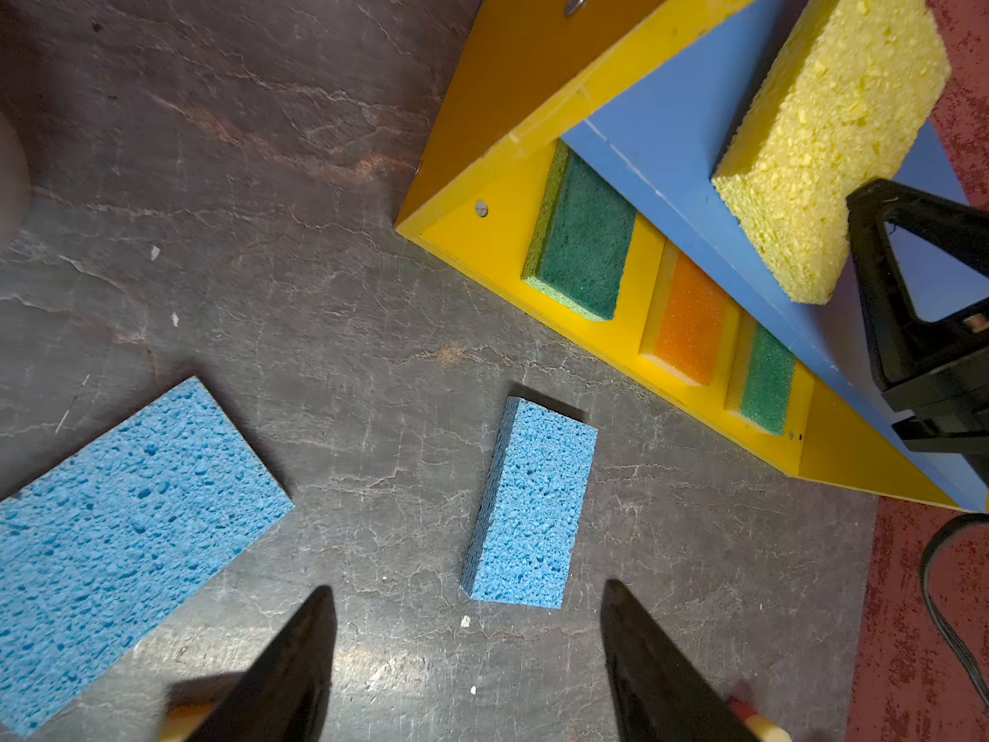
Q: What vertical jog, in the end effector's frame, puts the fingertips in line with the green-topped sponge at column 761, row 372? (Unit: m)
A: 0.092 m down
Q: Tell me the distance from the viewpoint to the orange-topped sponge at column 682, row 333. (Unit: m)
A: 0.332 m
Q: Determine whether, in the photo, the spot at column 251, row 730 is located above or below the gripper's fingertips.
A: below
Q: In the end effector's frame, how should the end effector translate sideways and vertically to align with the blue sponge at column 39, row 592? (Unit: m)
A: 0.165 m to the left, then 0.059 m down
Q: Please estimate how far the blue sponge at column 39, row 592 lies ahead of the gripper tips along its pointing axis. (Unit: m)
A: 0.049 m
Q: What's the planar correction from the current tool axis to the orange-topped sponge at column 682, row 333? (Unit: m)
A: 0.173 m to the right, then 0.040 m down
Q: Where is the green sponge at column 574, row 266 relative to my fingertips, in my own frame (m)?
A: 0.073 m to the right, then 0.018 m up, then 0.213 m forward
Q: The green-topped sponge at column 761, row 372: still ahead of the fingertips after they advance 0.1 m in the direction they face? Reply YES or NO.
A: YES
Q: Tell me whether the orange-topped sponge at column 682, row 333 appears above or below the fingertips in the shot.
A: above
